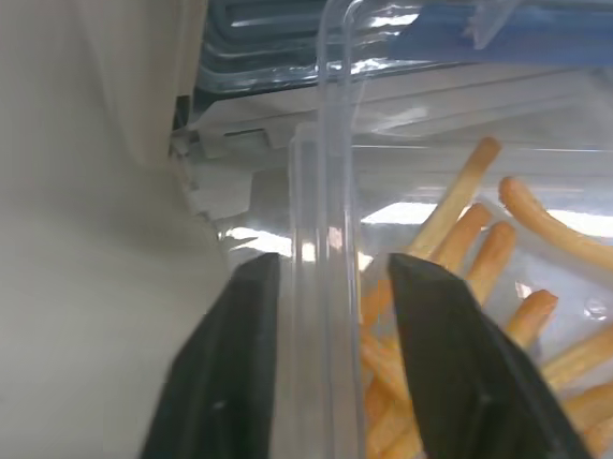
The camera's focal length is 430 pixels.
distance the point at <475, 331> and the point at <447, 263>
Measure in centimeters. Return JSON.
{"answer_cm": 8}

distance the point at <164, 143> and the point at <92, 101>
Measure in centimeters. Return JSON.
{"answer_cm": 3}

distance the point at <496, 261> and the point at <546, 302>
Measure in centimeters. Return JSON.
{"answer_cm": 3}

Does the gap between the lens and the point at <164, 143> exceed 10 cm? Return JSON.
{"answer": true}

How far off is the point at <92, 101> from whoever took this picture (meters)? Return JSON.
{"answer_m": 0.16}

